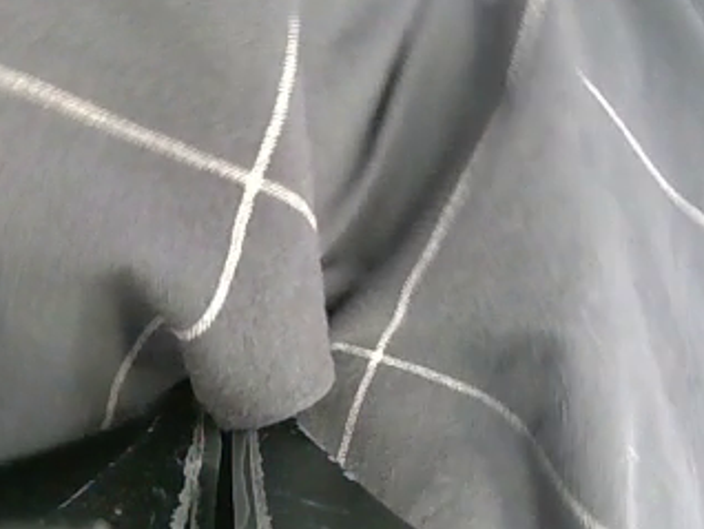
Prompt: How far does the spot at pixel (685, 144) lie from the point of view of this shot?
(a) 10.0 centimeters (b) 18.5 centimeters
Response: b

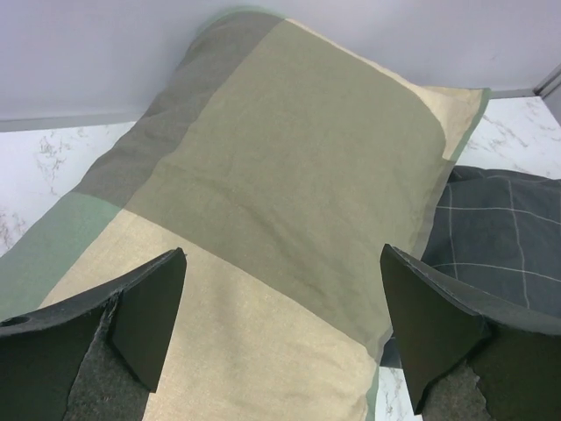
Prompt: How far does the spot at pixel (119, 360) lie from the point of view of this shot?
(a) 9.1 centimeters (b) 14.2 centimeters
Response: a

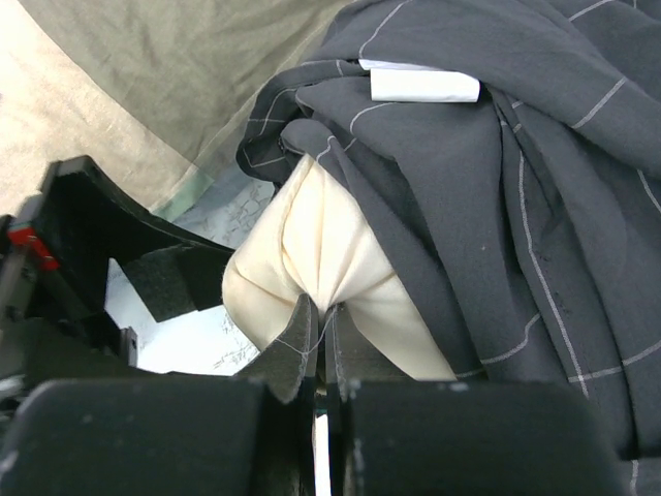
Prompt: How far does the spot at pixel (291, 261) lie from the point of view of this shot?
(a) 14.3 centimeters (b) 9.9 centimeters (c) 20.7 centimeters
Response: a

